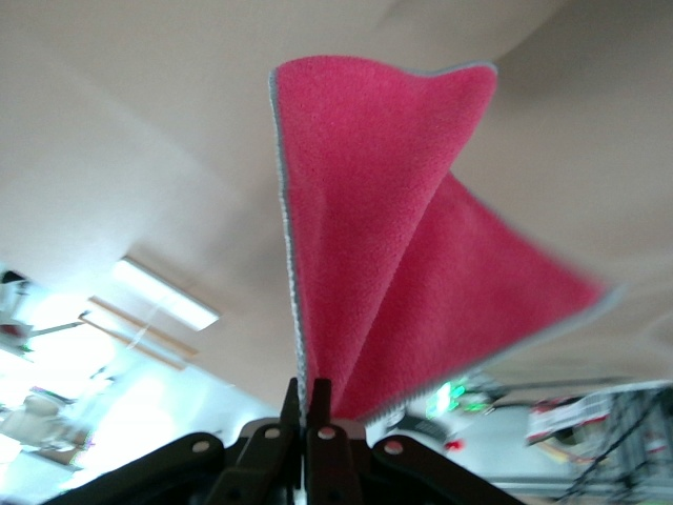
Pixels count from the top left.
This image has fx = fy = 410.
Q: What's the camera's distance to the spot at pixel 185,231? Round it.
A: 28 inches.
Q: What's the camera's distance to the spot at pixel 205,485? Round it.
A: 4 inches.
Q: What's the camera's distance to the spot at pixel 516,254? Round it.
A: 9 inches.
